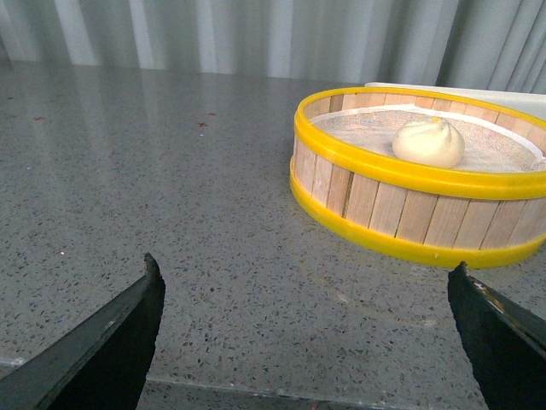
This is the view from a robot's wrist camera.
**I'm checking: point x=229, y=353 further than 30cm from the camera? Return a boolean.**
False

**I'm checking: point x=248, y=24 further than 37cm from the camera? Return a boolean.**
True

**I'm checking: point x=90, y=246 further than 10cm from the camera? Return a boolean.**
True

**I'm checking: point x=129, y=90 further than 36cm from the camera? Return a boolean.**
True

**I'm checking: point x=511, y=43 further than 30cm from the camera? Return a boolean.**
True

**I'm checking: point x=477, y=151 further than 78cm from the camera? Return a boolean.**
False

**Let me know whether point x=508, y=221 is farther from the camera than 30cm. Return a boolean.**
False

